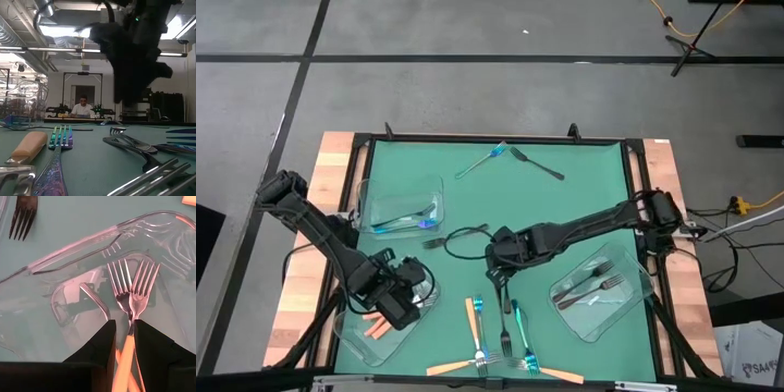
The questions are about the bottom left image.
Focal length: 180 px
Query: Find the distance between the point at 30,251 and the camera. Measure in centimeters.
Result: 22.7 cm
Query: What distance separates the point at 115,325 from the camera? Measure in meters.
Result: 0.094 m
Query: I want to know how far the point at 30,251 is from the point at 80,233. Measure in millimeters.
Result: 68 mm
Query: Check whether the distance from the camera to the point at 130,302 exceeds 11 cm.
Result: yes
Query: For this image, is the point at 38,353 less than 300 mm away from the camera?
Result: yes
